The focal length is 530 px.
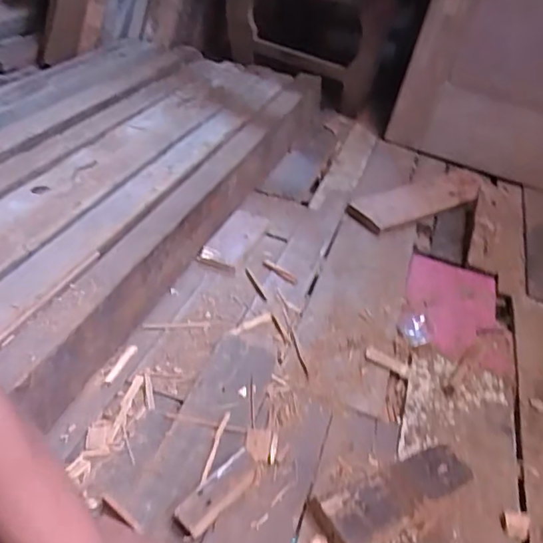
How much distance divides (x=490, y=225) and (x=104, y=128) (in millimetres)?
915

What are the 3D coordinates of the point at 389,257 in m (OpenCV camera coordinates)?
(0.259, -0.031, 1.151)

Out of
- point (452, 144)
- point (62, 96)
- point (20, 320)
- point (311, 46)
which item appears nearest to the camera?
point (20, 320)

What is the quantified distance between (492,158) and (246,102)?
0.715 metres

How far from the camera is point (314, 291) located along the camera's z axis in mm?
1021

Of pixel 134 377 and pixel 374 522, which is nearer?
pixel 374 522

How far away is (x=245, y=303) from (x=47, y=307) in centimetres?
35.4

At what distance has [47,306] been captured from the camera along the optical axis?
74.3 centimetres

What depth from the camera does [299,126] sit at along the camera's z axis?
1.539 meters

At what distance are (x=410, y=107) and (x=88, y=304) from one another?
1.171 m

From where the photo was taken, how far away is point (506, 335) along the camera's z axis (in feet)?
3.251

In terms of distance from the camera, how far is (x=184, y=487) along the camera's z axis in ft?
2.217

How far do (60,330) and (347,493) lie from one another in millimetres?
434

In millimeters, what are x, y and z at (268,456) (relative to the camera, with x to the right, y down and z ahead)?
(-4, 257, 729)

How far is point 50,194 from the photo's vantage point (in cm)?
97.9

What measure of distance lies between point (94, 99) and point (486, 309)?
3.479ft

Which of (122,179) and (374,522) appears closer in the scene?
(374,522)

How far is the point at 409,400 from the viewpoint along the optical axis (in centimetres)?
85.1

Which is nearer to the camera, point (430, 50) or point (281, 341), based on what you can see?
point (281, 341)

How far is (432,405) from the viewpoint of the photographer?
84.8 cm

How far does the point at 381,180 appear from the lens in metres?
1.400

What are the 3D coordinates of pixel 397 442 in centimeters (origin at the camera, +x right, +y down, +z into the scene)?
(18.9, 25.6, 78.6)

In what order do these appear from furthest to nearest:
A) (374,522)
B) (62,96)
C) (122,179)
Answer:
(62,96) → (122,179) → (374,522)
